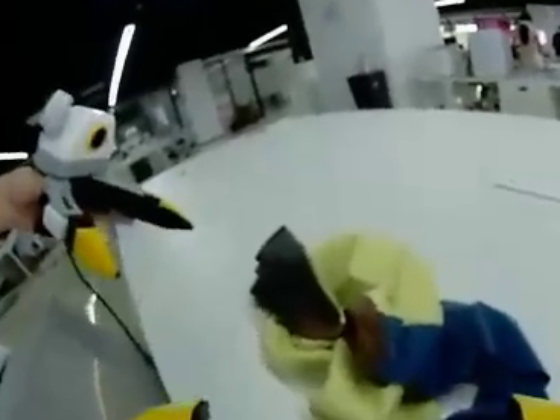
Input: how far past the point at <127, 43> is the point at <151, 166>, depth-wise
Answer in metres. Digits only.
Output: 1.39
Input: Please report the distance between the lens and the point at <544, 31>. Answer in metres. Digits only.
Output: 4.17
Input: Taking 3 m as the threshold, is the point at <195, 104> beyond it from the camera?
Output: Yes.
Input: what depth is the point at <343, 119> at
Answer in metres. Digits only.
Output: 1.44
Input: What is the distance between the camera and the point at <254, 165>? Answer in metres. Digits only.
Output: 1.11
